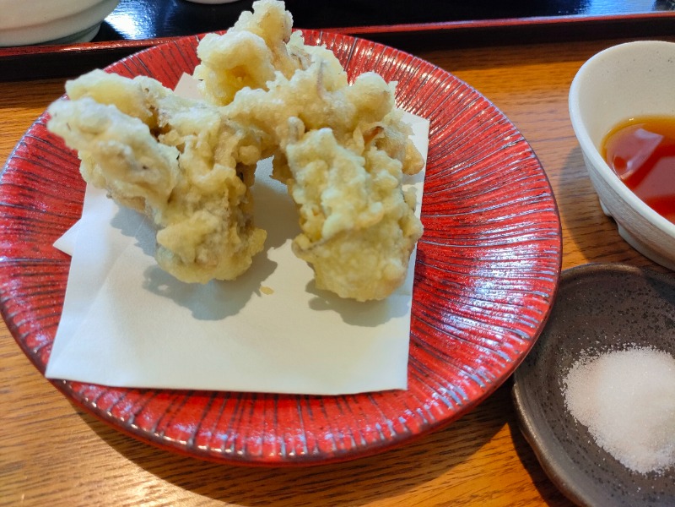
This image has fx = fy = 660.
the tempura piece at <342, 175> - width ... 4.6 centimetres
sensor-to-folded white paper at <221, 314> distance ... 24.1 centimetres
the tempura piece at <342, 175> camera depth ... 22.3 centimetres
